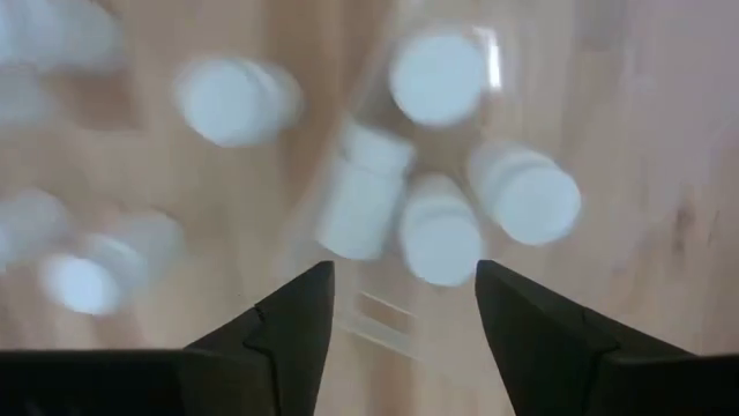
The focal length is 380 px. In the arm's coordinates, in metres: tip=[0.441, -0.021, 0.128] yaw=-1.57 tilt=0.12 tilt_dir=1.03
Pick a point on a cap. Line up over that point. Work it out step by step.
Cap: at (440, 65)
Spot straight below the gripper: (409, 203)
Gap right in the image ≈ 0.010 m
Gap up in the image ≈ 0.062 m
Image right, in the arm's axes = (cos(yaw), sin(yaw)) = (cos(-1.57), sin(-1.57)) = (0.001, -1.000)
Image up, in the arm's axes = (-sin(yaw), cos(yaw)) = (1.000, 0.001)
Move = gap right × image right + gap up × image up = 0.010 × (0.001, -1.000) + 0.062 × (1.000, 0.001) = (0.062, -0.010) m
Goal = tip + move = (0.441, -0.021) + (0.062, -0.010) = (0.503, -0.031) m
Length of the move = √(0.062² + (-0.010)²) = 0.063 m
Lined up before moving (within 0.02 m)? 0.063 ≥ 0.02, so no
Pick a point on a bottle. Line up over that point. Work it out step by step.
Bottle: at (527, 191)
Spot straight below the gripper: (409, 203)
Gap right in the image ≈ 0.049 m
Gap up in the image ≈ 0.012 m
Image right, in the arm's axes = (cos(yaw), sin(yaw)) = (cos(-1.57), sin(-1.57)) = (0.001, -1.000)
Image up, in the arm's axes = (-sin(yaw), cos(yaw)) = (1.000, 0.001)
Move = gap right × image right + gap up × image up = 0.049 × (0.001, -1.000) + 0.012 × (1.000, 0.001) = (0.012, -0.049) m
Goal = tip + move = (0.441, -0.021) + (0.012, -0.049) = (0.453, -0.070) m
Length of the move = √(0.012² + (-0.049)²) = 0.050 m
Lined up before moving (within 0.02 m)? 0.050 ≥ 0.02, so no
